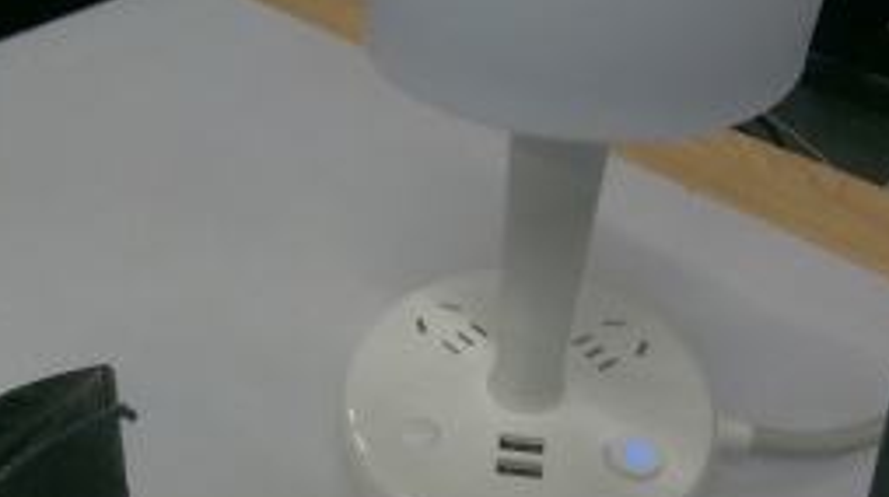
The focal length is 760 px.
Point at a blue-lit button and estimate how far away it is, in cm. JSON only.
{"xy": [631, 456], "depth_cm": 21.7}
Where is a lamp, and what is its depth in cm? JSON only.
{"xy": [526, 344], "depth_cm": 21.2}
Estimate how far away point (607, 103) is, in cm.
12.6
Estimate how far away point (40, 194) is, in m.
0.355
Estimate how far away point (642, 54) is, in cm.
12.0
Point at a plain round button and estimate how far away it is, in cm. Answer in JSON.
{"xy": [421, 432], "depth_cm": 22.6}
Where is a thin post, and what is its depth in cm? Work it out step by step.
Location: (544, 267)
Edge pixels: (500, 271), (580, 279)
Size in pixels = √((580 − 500)² + (279 − 271)²) = 80 px
Real size ≈ 2.1 cm
Depth = focal length × real size / size in pixels = 760 × 2.1 / 80 = 19.9 cm
